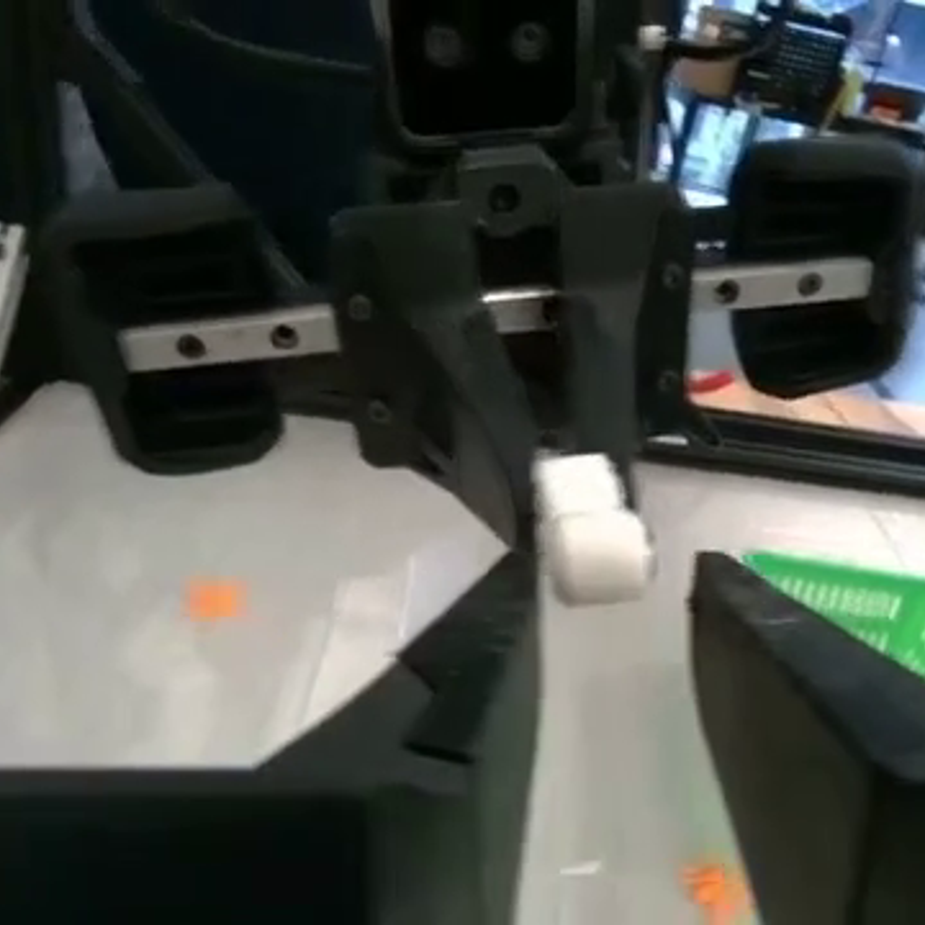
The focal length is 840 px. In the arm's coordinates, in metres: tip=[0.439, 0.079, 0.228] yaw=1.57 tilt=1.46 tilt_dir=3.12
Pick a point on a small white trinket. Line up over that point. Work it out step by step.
Small white trinket: at (592, 546)
Spot straight below the gripper: below the picture
Offset right in the picture ≈ -0.005 m
Offset up in the picture ≈ 0.011 m
Picture right, in the arm's axes = (cos(yaw), sin(yaw)) = (cos(1.57), sin(1.57)) = (0.001, 1.000)
Picture up, in the arm's axes = (-sin(yaw), cos(yaw)) = (-1.000, 0.001)
Move = offset right * picture right + offset up * picture up = -0.005 * (0.001, 1.000) + 0.011 * (-1.000, 0.001) = (-0.011, -0.005) m
Goal = tip + move = (0.439, 0.079) + (-0.011, -0.005) = (0.428, 0.074) m
Length of the move = sqrt((-0.011)^2 + (-0.005)^2) = 0.012 m
Lined up already (within 0.02 m)? 0.012 < 0.02, so yes
